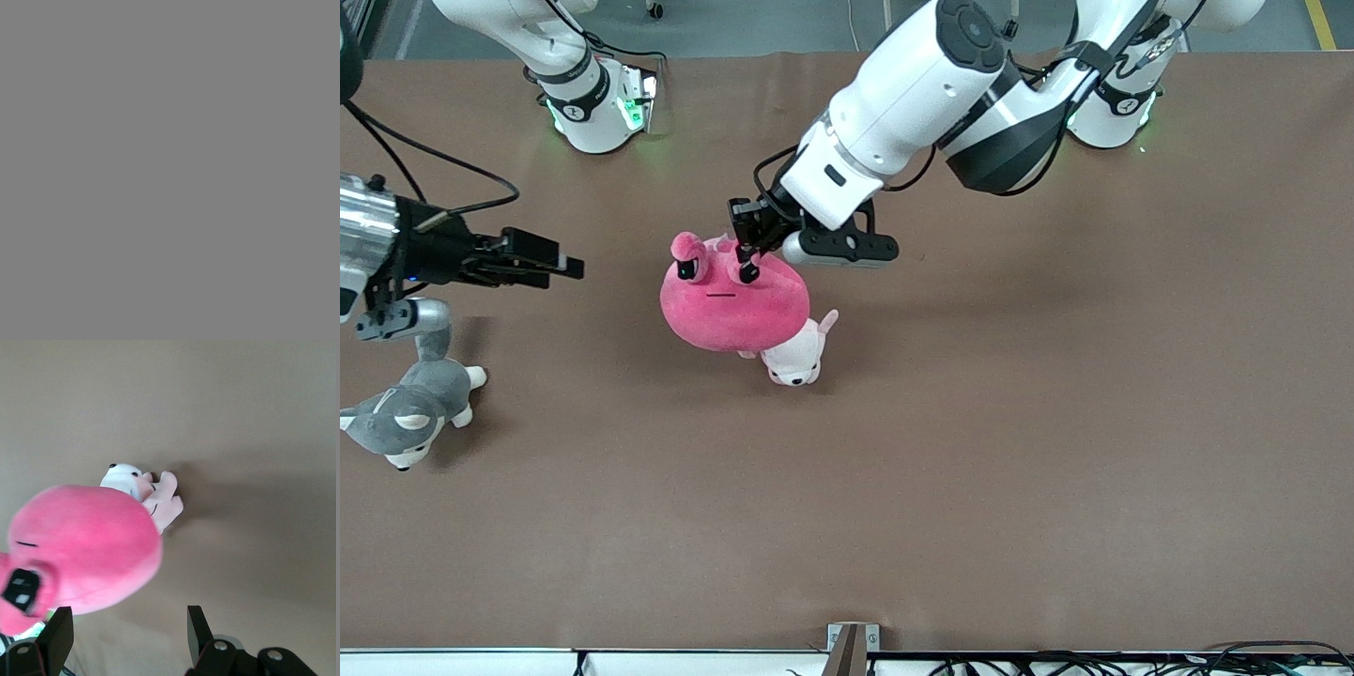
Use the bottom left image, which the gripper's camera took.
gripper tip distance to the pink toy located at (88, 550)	5 in.
